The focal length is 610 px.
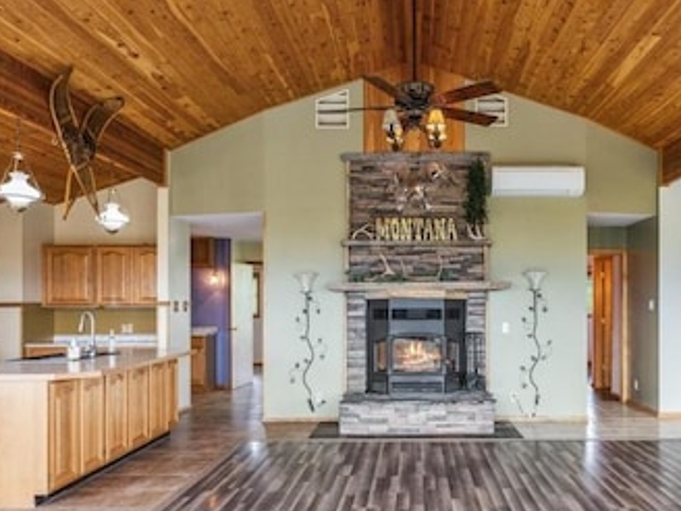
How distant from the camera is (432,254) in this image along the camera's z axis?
7.23 m

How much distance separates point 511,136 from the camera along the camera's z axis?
728 centimetres

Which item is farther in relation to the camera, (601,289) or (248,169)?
(601,289)

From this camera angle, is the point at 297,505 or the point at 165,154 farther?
the point at 165,154

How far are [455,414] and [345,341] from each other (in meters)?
1.65

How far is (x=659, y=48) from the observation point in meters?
5.02

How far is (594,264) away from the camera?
9.68m

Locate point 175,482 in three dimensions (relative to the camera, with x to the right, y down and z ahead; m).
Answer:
(-1.25, 1.77, 4.79)

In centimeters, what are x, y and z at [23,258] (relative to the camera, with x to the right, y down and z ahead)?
(-388, 8, 821)

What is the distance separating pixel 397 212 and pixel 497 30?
2.35 m

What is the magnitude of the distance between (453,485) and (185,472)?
2.21 m

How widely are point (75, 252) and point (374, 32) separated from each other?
16.0 ft

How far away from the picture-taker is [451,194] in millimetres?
7304

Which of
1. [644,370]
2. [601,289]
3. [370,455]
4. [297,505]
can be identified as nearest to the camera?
[297,505]

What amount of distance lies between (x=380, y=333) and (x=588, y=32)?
3.91m

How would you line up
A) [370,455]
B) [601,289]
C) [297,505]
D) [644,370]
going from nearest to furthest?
[297,505], [370,455], [644,370], [601,289]

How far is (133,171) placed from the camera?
736cm

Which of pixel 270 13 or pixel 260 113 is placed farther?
pixel 260 113

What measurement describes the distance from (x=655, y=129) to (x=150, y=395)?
6.07m

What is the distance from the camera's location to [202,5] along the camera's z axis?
5.15m

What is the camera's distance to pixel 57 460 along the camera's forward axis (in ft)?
14.6

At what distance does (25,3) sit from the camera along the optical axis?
450 centimetres

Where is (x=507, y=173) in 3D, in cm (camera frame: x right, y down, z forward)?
(199, -95, 703)
